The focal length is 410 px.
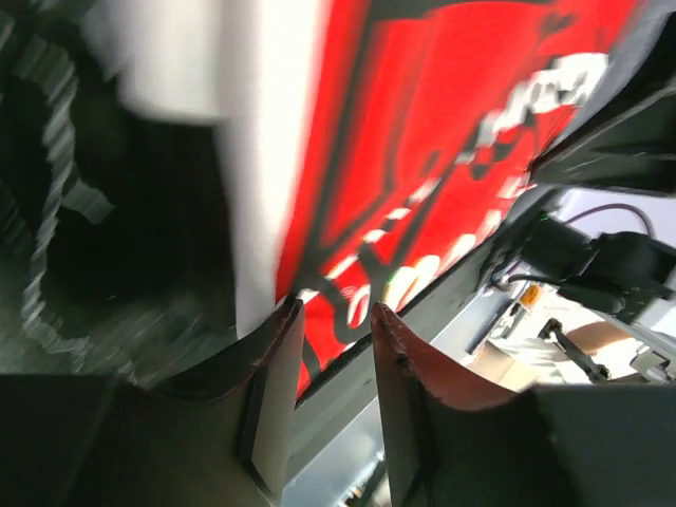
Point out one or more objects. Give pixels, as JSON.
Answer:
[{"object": "shirt", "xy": [444, 116]}]

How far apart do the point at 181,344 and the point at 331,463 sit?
1.145 feet

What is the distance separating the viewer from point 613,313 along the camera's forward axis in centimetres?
41.6

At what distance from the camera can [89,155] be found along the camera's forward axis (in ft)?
0.27

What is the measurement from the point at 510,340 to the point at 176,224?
5.158 feet

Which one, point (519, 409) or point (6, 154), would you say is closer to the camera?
point (519, 409)

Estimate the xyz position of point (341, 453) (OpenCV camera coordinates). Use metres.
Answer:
(0.002, 0.212, 0.443)

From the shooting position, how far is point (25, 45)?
6.5 centimetres

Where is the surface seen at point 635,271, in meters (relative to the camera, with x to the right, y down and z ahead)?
(0.289, 0.014, 0.397)

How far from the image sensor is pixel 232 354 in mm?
93

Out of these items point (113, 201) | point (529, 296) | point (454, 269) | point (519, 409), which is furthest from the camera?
point (529, 296)

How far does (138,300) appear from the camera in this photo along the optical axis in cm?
11.3

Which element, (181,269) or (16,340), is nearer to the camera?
(16,340)

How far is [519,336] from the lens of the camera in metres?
1.48

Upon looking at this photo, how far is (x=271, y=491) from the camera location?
0.10 meters

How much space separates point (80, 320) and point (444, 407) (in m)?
0.09

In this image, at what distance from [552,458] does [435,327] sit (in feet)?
1.35

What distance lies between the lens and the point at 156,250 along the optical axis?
0.354 feet
